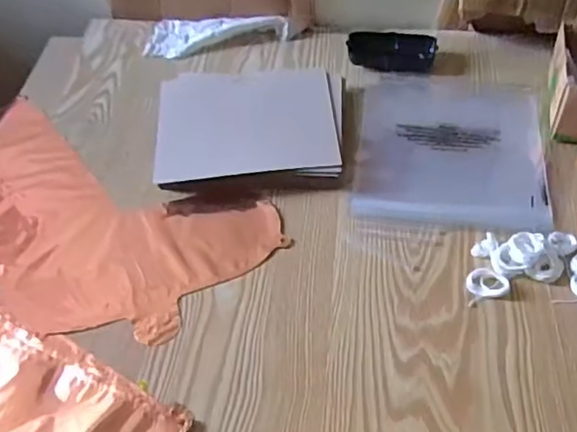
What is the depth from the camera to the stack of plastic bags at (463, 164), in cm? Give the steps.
Opposite edges: (354, 165), (546, 165)
Real size across the line of sight ≈ 21.2 cm
Size in the image = 546 − 354 = 192 px
Focal length ≈ 560 px
Distance from the camera = focal length × real size / size in the image = 560 × 21.2 / 192 = 61.8 cm
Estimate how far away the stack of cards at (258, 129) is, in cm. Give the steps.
Opposite edges: (156, 132), (341, 125)
Real size across the line of sight ≈ 20.3 cm
Size in the image = √((341 − 156)² + (132 − 125)²) = 185 px
Distance from the camera = focal length × real size / size in the image = 560 × 20.3 / 185 = 61.4 cm
